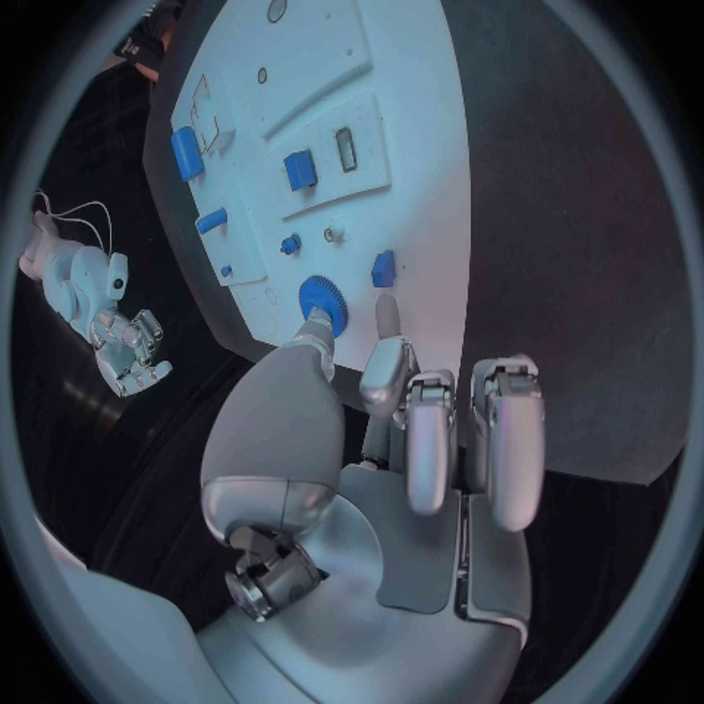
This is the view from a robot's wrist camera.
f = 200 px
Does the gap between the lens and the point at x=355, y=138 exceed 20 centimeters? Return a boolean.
false

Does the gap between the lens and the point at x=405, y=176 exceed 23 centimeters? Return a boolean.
false

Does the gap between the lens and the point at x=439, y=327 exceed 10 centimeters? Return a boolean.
true

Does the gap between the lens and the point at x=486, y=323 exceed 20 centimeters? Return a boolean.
false

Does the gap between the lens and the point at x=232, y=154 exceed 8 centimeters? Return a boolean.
true

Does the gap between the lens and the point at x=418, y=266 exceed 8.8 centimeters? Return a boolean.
true

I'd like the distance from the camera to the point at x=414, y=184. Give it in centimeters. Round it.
approx. 12 centimeters

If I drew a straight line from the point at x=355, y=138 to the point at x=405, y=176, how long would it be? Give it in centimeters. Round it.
approx. 4 centimeters

